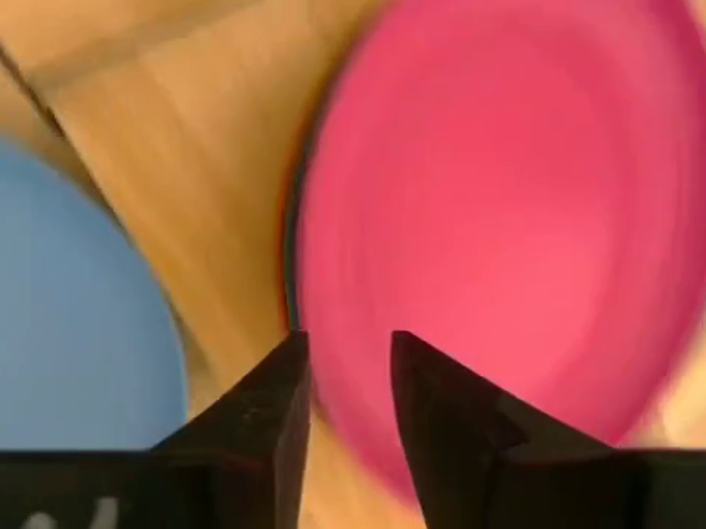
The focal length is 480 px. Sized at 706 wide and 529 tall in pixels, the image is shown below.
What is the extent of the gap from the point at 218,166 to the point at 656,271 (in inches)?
7.65

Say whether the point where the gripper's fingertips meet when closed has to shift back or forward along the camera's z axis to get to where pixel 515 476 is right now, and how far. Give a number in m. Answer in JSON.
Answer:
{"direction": "back", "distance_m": 0.053}

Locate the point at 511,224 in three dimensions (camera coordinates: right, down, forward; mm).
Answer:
(66, -17, 206)

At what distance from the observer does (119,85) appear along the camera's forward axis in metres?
0.147

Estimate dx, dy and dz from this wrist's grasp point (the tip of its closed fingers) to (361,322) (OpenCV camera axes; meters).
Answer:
(0.002, 0.003, 0.071)

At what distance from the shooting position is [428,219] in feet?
0.623

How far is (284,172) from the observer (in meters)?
0.172

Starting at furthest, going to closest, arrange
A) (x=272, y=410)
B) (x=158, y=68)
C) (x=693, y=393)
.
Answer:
(x=693, y=393), (x=158, y=68), (x=272, y=410)

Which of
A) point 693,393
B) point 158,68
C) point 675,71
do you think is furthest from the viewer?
point 693,393

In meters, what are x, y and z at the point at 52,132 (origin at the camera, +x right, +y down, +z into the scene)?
(-0.104, -0.046, 0.156)

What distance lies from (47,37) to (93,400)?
128 mm

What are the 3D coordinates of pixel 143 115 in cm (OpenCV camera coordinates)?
(-6.8, -4.9, 15.0)

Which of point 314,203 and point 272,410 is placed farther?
point 314,203

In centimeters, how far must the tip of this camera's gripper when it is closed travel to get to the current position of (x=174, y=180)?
9.0

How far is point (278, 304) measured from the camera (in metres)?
0.177

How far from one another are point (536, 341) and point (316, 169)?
127mm

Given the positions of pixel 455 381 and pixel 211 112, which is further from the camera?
pixel 211 112

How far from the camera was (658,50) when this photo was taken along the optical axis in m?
0.196

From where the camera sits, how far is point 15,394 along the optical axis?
0.530 ft

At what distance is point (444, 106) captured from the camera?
185 mm

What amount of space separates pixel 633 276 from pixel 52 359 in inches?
9.65

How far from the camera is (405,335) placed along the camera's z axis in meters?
0.106

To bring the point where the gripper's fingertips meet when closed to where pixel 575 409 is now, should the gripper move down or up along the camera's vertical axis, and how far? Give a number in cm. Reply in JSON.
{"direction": "down", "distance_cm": 4.5}

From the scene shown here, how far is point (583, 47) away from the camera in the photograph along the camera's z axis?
0.639 feet

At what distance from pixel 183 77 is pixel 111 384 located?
0.378 ft

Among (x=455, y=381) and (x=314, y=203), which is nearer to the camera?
(x=455, y=381)
